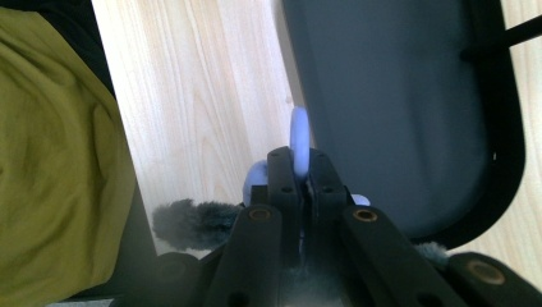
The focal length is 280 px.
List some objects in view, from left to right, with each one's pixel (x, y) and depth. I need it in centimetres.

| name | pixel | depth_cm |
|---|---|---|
| olive green cloth | [68, 177] | 29.0 |
| black tray | [432, 136] | 23.8 |

